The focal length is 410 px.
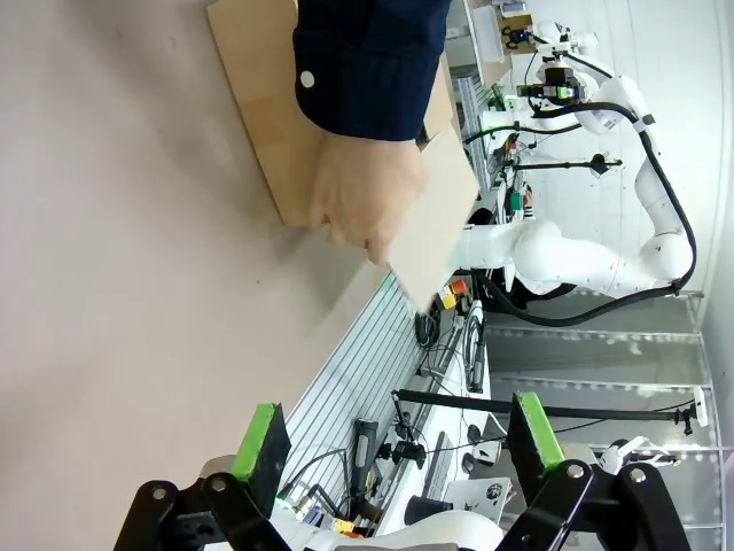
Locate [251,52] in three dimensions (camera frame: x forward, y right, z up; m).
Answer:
(0.324, -0.114, 0.225)

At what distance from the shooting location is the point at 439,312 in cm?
126.1

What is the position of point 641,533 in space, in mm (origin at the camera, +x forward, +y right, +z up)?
(71, 62, -55)

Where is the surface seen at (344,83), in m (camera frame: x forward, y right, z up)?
(0.274, -0.022, 0.155)

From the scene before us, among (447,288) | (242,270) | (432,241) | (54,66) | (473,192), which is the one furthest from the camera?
(447,288)

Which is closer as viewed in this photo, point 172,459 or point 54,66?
point 54,66

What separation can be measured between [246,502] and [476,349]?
139.6cm

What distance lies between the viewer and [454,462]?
127.2cm

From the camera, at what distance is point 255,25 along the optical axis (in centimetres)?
30.4

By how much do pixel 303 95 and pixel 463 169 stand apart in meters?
0.418

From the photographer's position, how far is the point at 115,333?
0.891 feet

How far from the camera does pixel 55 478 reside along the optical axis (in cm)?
21.5

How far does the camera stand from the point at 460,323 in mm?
1318

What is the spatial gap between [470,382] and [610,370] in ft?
8.075

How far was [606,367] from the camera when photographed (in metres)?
3.156

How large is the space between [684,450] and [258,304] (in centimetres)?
321.4

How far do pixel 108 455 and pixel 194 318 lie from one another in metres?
0.141

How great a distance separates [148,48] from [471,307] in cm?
123.4

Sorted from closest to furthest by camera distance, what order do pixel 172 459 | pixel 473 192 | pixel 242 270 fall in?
pixel 172 459 → pixel 242 270 → pixel 473 192

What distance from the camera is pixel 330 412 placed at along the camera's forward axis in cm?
80.6

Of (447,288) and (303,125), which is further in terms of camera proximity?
(447,288)

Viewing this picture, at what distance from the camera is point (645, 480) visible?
8.3 centimetres

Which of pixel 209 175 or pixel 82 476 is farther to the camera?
pixel 209 175
